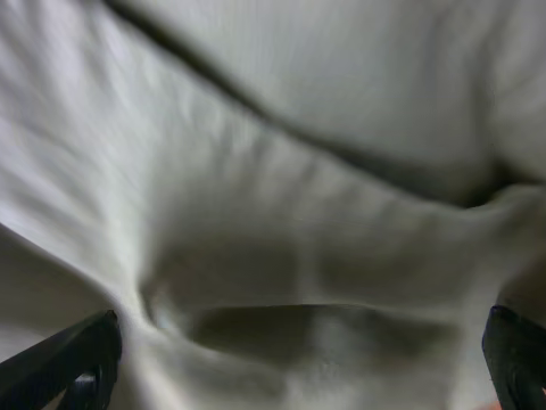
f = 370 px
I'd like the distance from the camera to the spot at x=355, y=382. 0.137 m
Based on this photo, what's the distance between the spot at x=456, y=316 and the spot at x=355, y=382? 0.046 m
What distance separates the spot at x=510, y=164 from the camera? 0.104 m
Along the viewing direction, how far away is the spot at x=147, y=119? 0.123 m
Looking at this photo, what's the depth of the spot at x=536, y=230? 0.107 m
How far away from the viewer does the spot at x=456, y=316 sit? 0.121 m
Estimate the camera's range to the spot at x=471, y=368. 0.125 m
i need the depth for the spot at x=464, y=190 0.109 m
